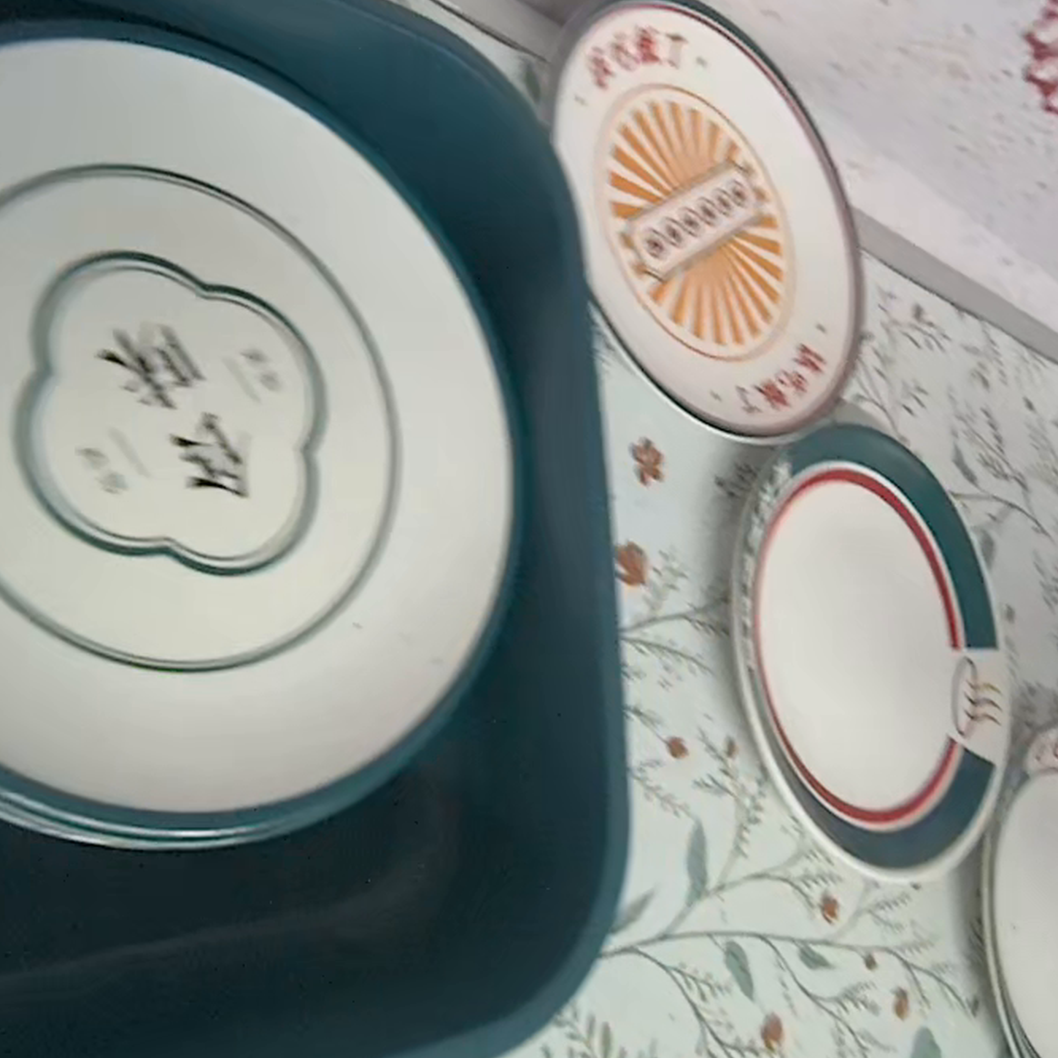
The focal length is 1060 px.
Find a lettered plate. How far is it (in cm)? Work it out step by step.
Location: (124, 442)
Edge pixels: (103, 839), (146, 33)
Size in the image = √((146 - 103)² + (839 - 33)²) = 807 px
Physical size ≈ 17.7 cm
Depth = focal length · physical size / size in the image = 1060 · 17.7 / 807 = 23.2 cm
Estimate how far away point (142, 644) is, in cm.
23.8
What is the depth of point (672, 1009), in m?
0.366
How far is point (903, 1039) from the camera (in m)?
0.436
